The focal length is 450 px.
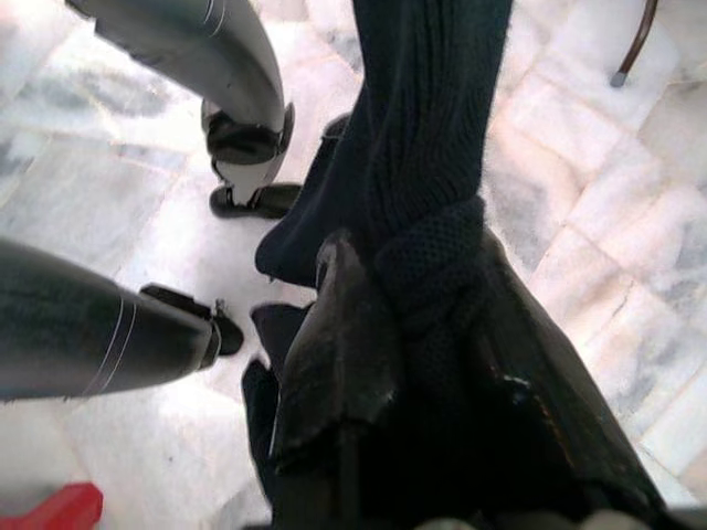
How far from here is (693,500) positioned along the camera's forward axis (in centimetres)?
89.4

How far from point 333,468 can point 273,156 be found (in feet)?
1.525

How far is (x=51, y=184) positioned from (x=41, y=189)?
18mm

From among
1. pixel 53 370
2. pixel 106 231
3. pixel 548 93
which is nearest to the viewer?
pixel 53 370

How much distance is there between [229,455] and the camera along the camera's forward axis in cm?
78.4

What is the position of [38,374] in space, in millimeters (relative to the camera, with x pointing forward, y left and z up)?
(261, 187, -69)

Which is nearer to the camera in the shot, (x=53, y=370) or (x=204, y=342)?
(x=53, y=370)

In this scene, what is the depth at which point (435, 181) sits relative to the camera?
6.7 cm

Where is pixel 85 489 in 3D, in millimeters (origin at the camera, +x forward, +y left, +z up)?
(727, 444, -381)

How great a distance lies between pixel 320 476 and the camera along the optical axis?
7.4cm

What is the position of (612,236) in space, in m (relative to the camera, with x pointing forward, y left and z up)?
(0.933, -0.545, 0.047)

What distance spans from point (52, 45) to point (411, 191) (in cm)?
101.9

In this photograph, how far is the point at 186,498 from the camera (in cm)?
76.8

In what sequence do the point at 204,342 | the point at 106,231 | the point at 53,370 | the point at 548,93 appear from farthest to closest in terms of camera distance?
the point at 548,93, the point at 106,231, the point at 204,342, the point at 53,370

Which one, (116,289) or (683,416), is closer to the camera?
(116,289)

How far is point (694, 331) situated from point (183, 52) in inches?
42.82

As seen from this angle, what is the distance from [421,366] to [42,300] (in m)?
0.264

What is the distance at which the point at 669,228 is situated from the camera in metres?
0.955

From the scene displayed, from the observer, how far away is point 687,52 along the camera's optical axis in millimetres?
1004

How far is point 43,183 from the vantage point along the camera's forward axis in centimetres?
79.3

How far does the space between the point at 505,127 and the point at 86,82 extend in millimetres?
824

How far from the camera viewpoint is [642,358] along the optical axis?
0.911 m

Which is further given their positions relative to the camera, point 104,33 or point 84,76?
point 84,76
